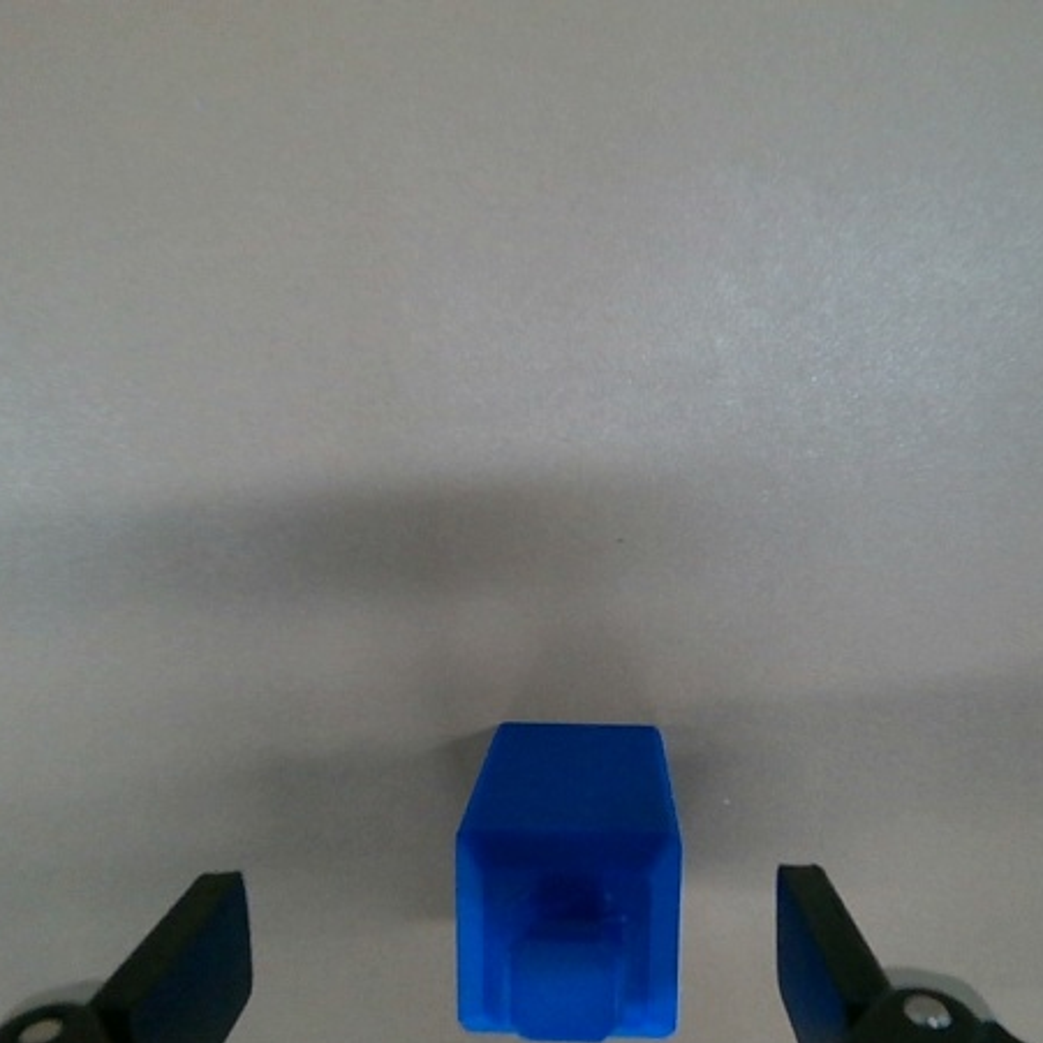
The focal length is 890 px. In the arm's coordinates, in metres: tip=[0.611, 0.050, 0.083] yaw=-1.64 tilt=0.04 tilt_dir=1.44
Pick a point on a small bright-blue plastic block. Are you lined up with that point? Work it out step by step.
Small bright-blue plastic block: at (570, 833)
Spot straight below the gripper: (540, 782)
Offset right in the image ≈ 0.007 m
Offset up in the image ≈ -0.006 m
Image right, in the arm's axes = (cos(yaw), sin(yaw)) = (cos(-1.64), sin(-1.64)) = (-0.069, -0.998)
Image up, in the arm's axes = (-sin(yaw), cos(yaw)) = (0.998, -0.069)
Move = offset right * image right + offset up * image up = 0.007 * (-0.069, -0.998) + (-0.006) * (0.998, -0.069) = (-0.006, -0.007) m
Goal = tip + move = (0.611, 0.050) + (-0.006, -0.007) = (0.605, 0.043) m
Length of the move = sqrt((-0.006)^2 + (-0.007)^2) = 0.009 m
Lined up (within 0.02 m)? 0.009 < 0.02, so yes
